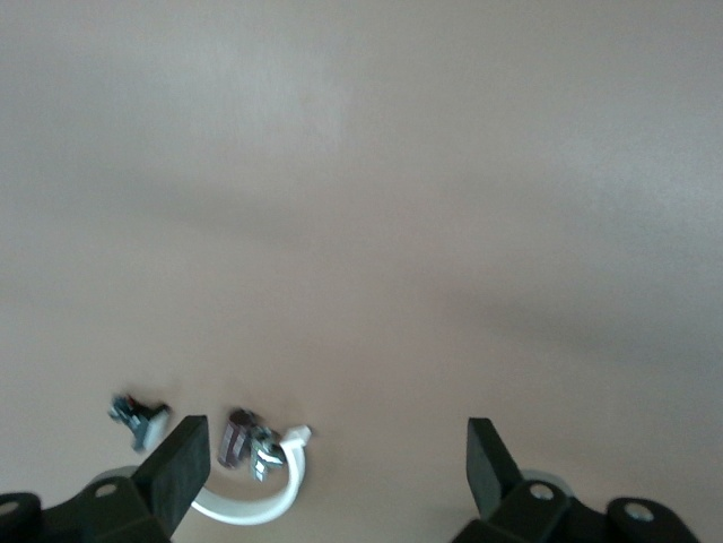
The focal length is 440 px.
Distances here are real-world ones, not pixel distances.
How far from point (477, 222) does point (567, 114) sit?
0.373 feet

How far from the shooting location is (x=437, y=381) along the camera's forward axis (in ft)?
1.47

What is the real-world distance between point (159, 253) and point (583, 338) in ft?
1.40

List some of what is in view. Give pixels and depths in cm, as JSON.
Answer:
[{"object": "white C-shaped clamp", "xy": [258, 515], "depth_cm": 50.6}]

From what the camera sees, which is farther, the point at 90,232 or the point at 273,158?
the point at 90,232

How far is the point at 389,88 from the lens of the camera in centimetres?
37.3

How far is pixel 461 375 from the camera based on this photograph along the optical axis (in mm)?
442

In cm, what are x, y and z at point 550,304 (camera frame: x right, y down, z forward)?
(17.4, 2.7, 40.9)

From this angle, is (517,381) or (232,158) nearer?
(232,158)

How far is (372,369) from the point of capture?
1.486 ft

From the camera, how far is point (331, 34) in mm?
366

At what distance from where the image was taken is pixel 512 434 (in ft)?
1.49

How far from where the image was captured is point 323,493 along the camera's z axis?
20.01 inches

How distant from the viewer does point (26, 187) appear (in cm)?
44.3

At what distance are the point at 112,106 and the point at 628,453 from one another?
0.61 m

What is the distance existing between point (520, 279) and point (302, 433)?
279 millimetres

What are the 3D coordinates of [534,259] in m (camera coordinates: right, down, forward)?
(0.155, -0.015, 0.399)

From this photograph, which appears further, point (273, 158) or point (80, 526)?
point (273, 158)
